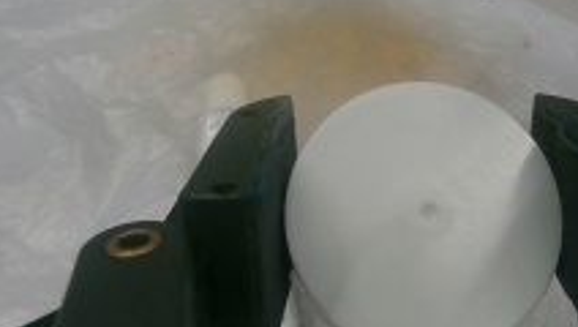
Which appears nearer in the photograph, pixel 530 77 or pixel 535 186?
pixel 535 186

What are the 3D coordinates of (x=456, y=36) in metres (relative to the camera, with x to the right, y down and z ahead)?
(0.066, -0.050, 0.228)

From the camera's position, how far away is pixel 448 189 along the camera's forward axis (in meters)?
0.079

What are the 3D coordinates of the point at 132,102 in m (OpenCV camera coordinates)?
(-0.050, -0.020, 0.205)

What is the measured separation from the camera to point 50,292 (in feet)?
0.536

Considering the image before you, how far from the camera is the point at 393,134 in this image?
0.082m

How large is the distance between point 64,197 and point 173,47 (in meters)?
0.069

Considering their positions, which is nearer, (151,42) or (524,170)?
(524,170)

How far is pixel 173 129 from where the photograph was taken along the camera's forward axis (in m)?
0.198

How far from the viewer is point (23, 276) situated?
0.166 metres

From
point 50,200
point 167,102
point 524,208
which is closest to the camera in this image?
point 524,208

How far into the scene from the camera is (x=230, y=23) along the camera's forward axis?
0.231m

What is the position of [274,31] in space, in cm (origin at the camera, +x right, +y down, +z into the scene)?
(-0.5, -5.0, 22.9)

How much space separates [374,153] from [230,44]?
152 mm

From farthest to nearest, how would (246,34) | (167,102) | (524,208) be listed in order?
(246,34), (167,102), (524,208)

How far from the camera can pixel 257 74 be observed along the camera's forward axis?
21.4 cm

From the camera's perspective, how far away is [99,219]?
0.177 metres

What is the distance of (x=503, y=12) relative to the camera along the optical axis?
238mm

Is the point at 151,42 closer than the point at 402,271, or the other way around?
the point at 402,271

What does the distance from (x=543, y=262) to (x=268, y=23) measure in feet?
0.573

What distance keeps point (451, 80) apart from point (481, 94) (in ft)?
0.040

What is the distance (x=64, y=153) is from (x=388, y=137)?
0.136 m

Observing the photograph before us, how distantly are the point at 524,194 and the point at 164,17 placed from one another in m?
0.183
